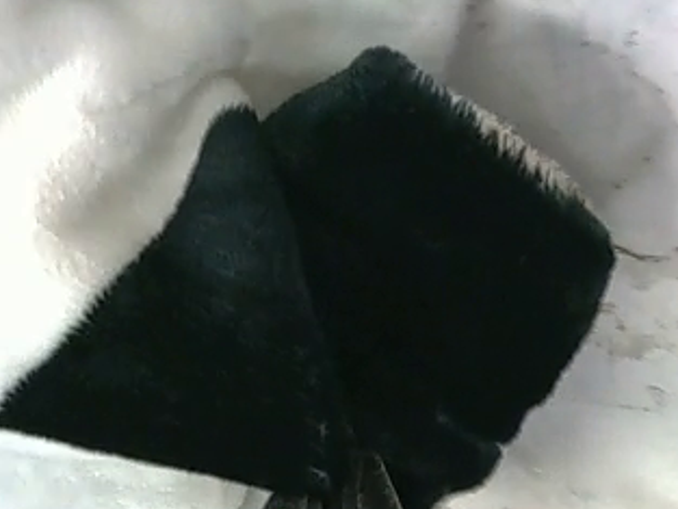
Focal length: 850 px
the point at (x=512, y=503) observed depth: 0.227m
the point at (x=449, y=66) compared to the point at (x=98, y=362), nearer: The point at (x=98, y=362)
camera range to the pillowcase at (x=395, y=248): 0.142m
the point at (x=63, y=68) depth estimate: 0.130m
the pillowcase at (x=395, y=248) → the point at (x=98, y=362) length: 0.051m
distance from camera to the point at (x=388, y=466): 0.146m
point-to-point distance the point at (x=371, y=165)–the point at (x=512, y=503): 0.129m
